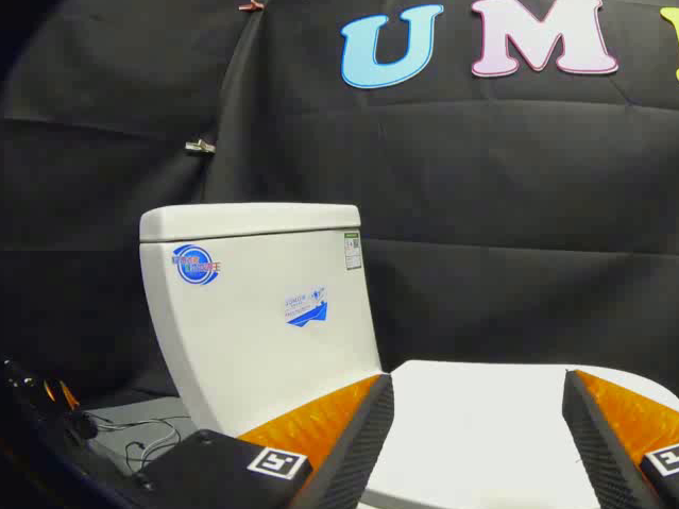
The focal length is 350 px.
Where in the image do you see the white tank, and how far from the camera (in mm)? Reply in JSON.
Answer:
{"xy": [265, 311], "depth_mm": 396}

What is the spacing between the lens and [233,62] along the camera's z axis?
3.363 ft

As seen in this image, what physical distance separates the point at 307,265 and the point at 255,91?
2.924 feet

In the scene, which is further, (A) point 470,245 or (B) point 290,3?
(B) point 290,3

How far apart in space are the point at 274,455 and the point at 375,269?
77.8 centimetres

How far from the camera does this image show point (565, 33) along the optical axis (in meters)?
0.525

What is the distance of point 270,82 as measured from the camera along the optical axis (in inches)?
39.57

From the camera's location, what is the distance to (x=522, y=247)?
2.160 ft

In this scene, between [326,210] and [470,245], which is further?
[470,245]

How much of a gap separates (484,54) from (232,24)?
95.6cm

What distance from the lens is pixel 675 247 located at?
1.540ft

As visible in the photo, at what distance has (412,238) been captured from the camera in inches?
31.09

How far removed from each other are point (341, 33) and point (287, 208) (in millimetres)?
793

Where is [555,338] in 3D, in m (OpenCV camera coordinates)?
(0.456, 0.224, 0.639)

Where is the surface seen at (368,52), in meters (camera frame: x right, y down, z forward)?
(0.022, -0.622, 0.812)

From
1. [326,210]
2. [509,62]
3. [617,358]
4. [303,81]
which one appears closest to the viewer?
[326,210]

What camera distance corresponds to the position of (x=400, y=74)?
769 millimetres

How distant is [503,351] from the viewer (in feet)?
2.322
